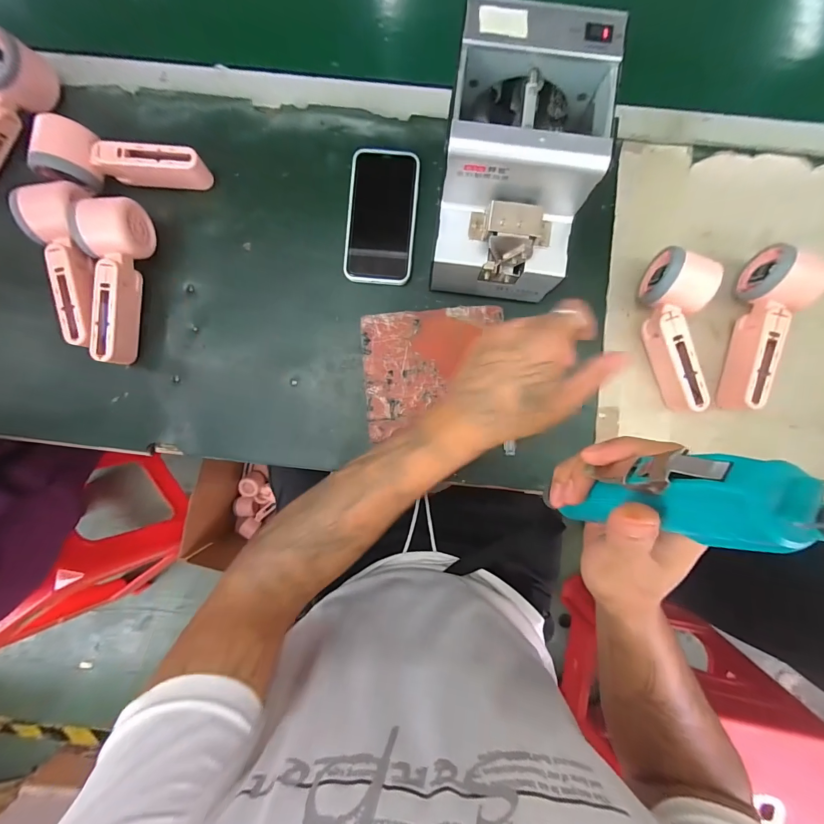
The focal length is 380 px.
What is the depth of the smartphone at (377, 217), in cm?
42.1
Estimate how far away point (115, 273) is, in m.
0.372
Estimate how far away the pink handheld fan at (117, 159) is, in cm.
39.6
